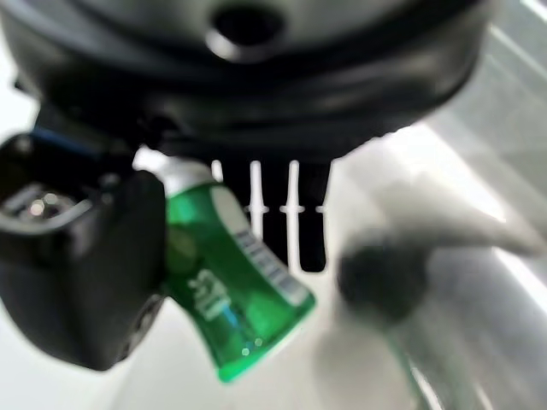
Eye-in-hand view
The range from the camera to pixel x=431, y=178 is 16.5 centimetres.
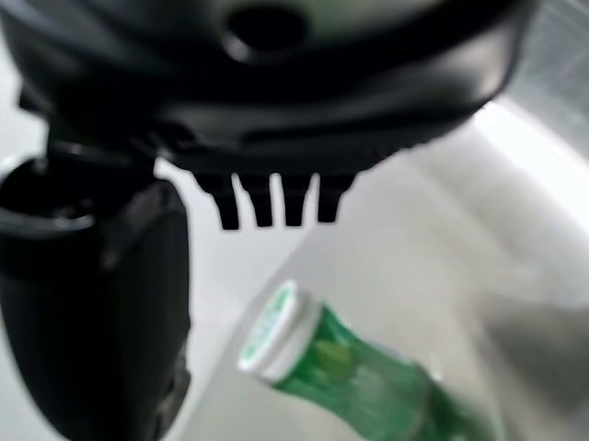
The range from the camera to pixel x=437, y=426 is 13.6 centimetres.
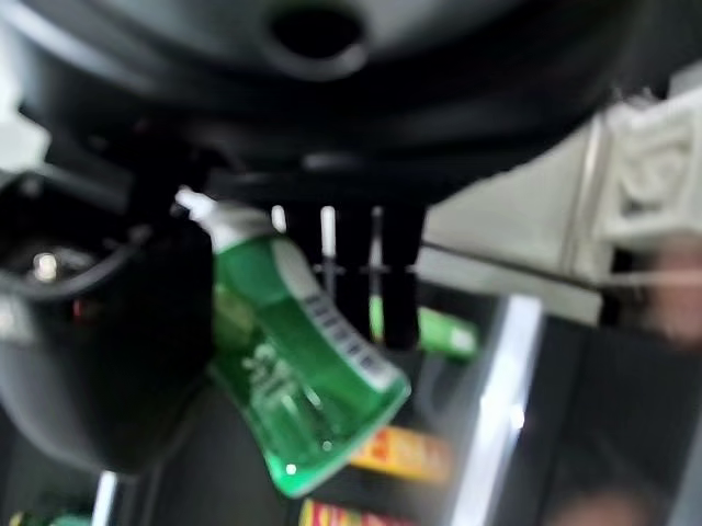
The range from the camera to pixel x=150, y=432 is 7.7 centimetres.
